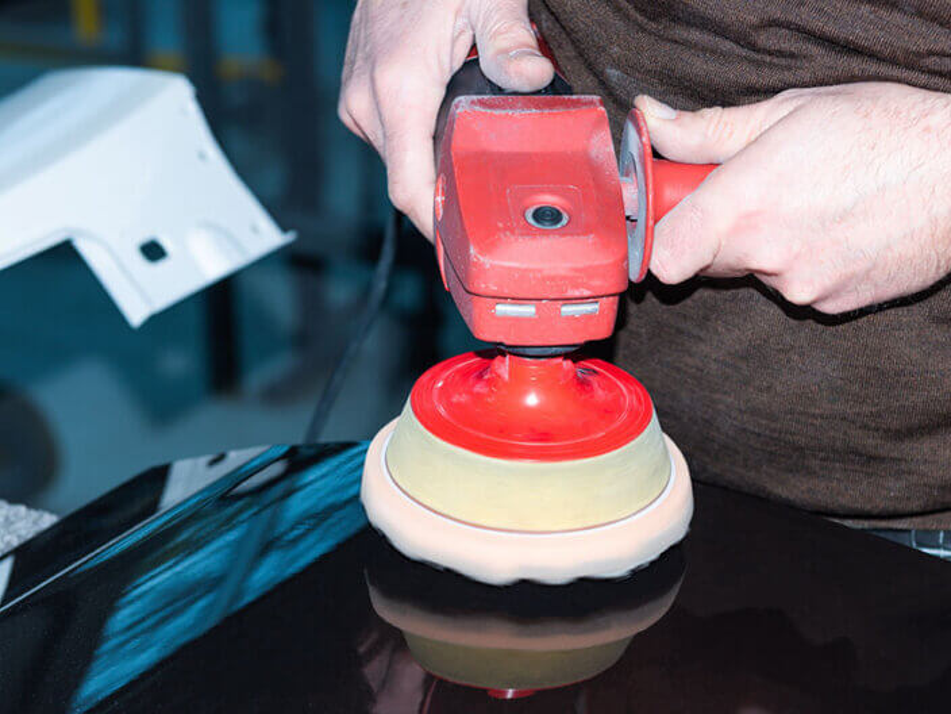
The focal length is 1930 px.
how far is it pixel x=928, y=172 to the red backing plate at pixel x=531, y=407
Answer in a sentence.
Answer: distance from pixel x=928, y=172 to the red backing plate at pixel x=531, y=407 is roughly 23.7 centimeters
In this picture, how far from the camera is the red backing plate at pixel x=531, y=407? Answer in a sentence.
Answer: From the viewpoint of this photo, the red backing plate at pixel x=531, y=407 is 96.6 centimeters away.
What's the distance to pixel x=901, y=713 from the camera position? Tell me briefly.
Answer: In camera coordinates, pixel x=901, y=713 has a depth of 89.3 centimeters.
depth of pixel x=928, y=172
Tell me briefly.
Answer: From the lens, pixel x=928, y=172 is about 98.8 centimeters away.
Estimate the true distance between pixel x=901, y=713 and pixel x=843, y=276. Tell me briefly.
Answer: The distance of pixel x=901, y=713 from pixel x=843, y=276 is about 24.9 centimeters.
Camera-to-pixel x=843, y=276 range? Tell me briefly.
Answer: The depth of pixel x=843, y=276 is 102.1 centimeters.
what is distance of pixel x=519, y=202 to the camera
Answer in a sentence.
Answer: From the viewpoint of this photo, pixel x=519, y=202 is 90.8 centimeters away.
